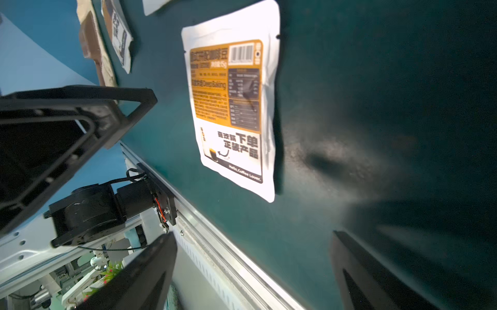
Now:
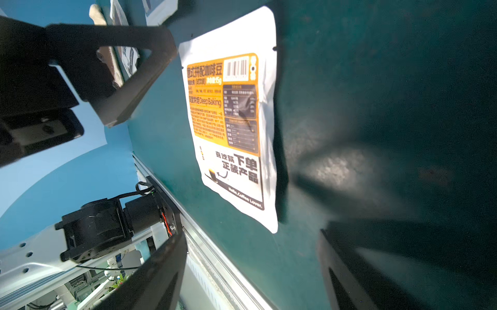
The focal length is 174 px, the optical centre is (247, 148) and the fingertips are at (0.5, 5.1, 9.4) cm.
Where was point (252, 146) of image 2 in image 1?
[254, 124]
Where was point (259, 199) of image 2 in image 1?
[258, 173]
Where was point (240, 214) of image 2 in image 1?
[239, 189]
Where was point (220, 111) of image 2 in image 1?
[225, 93]
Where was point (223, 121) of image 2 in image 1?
[227, 102]
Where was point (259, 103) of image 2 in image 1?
[262, 86]
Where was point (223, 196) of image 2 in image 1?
[222, 174]
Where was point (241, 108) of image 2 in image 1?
[245, 90]
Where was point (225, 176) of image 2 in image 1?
[226, 154]
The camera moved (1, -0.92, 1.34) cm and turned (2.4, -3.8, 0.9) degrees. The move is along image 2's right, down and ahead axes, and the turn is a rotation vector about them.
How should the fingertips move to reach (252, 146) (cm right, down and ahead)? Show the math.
Same point in image 1: (254, 124)
Lens distortion: small, but non-square pixels can throw off triangulation
Depth ≈ 11.7 cm
Right of the camera = (x − centre x) × depth / focal length = (252 − 247) × 11.7 / 174 = 0.3 cm
Down from the camera = (y − centre y) × depth / focal length = (146 − 148) × 11.7 / 174 = -0.1 cm
From the fingertips = (right, down, depth) − fingertips = (0.3, -0.1, 11.7) − (0.5, 5.1, 9.4) = (-0.2, -5.2, 2.3) cm
Is that point where the fingertips would close? no
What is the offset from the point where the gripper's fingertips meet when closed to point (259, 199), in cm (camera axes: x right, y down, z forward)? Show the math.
Same point in image 1: (258, 173)
Lens distortion: small, but non-square pixels can throw off triangulation
Depth ≈ 12.5 cm
Right of the camera ≈ 0.8 cm
Down from the camera ≈ 3.4 cm
From the fingertips = (right, down, depth) − fingertips = (0.8, 3.4, 12.5) − (0.5, 5.1, 9.4) = (0.3, -1.7, 3.1) cm
Is that point where the fingertips would close? no
